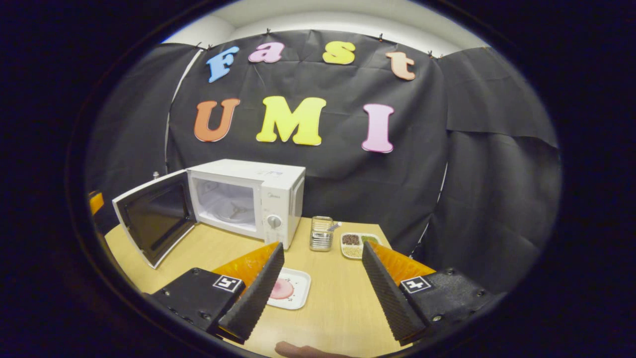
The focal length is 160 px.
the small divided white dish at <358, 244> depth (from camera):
533 millimeters
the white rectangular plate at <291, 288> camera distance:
320 millimeters
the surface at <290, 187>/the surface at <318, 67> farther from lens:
the surface at <318, 67>
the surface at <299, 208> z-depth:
625 millimeters
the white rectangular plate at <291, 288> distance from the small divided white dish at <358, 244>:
309 millimeters
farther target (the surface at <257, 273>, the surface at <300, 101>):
the surface at <300, 101>
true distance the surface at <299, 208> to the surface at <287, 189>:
240 millimeters
